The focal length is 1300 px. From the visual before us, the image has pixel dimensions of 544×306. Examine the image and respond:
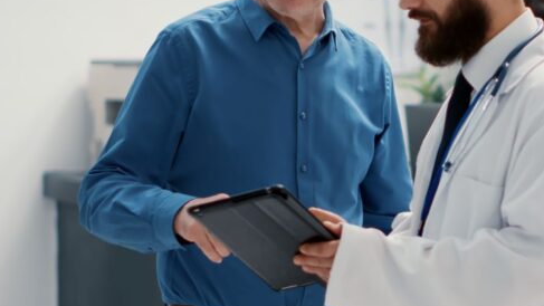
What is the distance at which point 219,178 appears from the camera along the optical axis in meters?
1.96

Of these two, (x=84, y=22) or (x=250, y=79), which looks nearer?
(x=250, y=79)

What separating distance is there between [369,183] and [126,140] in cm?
43

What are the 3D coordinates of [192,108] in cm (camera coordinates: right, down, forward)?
(-12, -7, 196)

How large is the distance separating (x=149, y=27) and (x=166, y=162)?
9.17 feet

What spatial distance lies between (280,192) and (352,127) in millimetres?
562

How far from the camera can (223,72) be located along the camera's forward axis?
1.98 m

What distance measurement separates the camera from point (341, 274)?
1602mm

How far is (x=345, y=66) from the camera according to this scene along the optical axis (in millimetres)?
2111

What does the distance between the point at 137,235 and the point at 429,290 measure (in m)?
0.50

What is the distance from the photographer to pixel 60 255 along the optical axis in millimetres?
4560

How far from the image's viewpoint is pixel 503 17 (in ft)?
5.65

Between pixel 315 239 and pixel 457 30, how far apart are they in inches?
13.4

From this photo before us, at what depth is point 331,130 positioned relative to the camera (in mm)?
2031

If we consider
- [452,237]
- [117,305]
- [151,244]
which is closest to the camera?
[452,237]

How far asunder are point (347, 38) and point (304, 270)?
0.60 meters

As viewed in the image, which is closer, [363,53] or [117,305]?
[363,53]

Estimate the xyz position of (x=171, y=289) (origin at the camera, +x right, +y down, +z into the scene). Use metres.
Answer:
(-0.15, 0.21, 2.00)

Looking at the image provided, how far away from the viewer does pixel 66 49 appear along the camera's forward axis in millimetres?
4661

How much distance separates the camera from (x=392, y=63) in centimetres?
501

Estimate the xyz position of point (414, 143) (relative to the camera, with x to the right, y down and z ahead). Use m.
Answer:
(0.39, -0.03, 3.57)

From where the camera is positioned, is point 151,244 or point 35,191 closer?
point 151,244

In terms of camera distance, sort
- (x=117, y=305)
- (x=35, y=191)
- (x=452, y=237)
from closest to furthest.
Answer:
(x=452, y=237), (x=117, y=305), (x=35, y=191)
